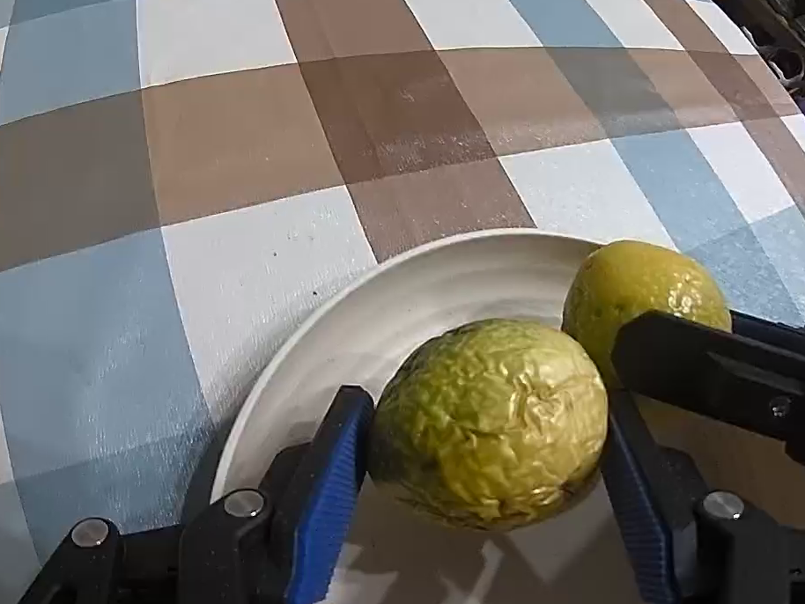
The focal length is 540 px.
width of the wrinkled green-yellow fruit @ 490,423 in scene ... 4.5 centimetres
